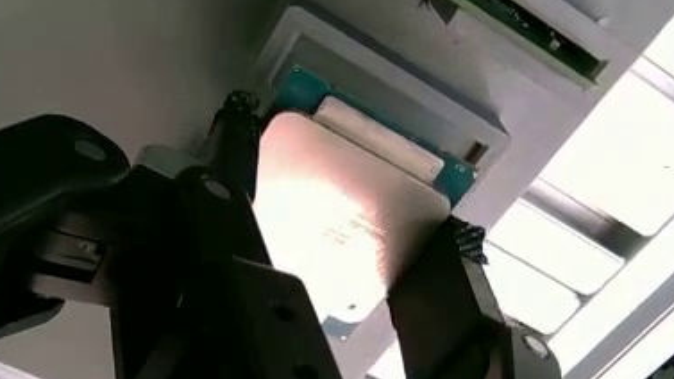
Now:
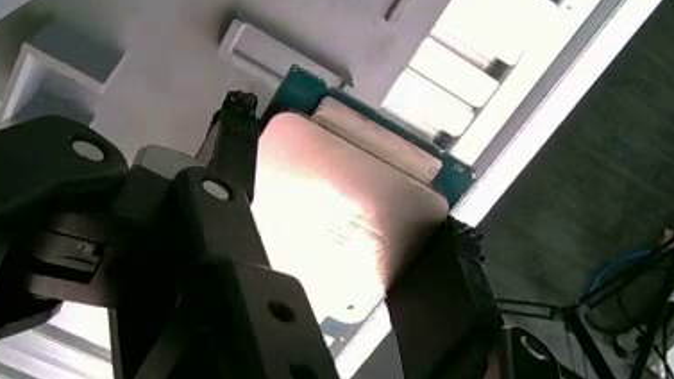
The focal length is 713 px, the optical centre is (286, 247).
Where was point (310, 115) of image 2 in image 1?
moved
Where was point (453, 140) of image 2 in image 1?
[540, 337]
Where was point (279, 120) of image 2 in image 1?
moved
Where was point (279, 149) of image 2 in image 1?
moved
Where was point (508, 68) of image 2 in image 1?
[641, 240]
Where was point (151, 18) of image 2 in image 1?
hidden
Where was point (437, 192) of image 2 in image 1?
moved
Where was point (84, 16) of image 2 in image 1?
out of view
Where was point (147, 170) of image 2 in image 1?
on the gripper
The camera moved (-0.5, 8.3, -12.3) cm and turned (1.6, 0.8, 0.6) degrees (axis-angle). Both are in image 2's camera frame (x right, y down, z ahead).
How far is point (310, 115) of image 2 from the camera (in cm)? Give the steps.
In image 1: it moved, so can't triangulate
Estimated depth: about 13.7 cm
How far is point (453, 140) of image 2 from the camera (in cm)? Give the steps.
In image 1: (540, 337)
Lens distortion: small
Without the rotation = (540, 337) rotated by (-1.6, -0.8, -0.6) degrees = (531, 354)
Shift in y = 354 - 140 = 214 px
Pixels from centre = 354 - 247 = 107 px
Depth = (focal length * move down - pixels from centre * move ahead) / shift = (713 * 8.3 - 107 * (-12.3)) / 214 = (5917.9 - (-1316.1)) / 214 = 7234 / 214 = 33.8 cm
